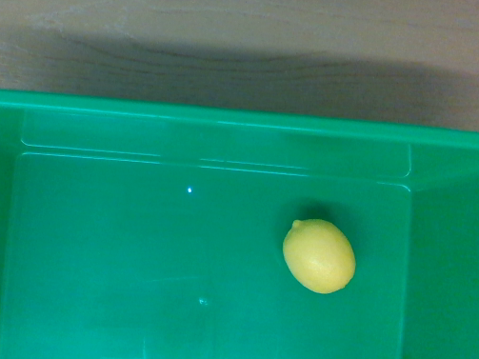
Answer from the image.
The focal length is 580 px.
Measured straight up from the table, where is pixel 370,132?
It's 12.9 cm up.
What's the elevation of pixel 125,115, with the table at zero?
It's 12.9 cm up.
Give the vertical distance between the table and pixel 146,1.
It's 0.0 cm up.
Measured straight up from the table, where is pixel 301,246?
Its height is 4.5 cm.
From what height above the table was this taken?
It's 50.7 cm up.
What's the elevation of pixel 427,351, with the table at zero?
Its height is 4.2 cm.
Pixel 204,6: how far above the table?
Its height is 0.0 cm.
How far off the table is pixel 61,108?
Its height is 13.1 cm.
